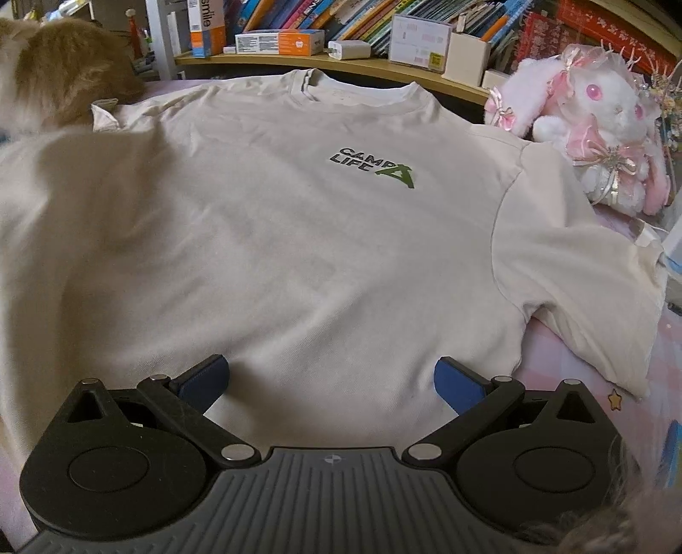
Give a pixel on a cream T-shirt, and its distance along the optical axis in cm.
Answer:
(298, 238), 20.7 cm

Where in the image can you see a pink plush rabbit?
(597, 127)

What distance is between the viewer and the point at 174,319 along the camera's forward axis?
16.8cm

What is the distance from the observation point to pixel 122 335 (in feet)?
0.525

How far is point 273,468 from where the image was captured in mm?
52

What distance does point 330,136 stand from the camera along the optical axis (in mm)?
293

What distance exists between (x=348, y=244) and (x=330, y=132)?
0.518 ft

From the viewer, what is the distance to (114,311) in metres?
0.169

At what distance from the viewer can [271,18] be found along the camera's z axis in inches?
15.95

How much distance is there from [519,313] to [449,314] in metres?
0.051

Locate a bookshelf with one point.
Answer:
(341, 25)

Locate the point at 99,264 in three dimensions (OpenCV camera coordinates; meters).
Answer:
(-0.170, -0.014, 0.189)

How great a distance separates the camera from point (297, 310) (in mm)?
174

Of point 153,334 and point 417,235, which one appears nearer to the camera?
point 153,334

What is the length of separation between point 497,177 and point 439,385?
0.754 feet

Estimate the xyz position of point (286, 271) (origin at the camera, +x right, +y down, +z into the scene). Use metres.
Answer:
(-0.026, -0.007, 0.190)

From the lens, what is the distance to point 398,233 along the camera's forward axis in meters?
0.212

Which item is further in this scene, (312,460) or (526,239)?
(526,239)

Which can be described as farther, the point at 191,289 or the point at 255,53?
the point at 255,53

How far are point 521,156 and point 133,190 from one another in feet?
1.248
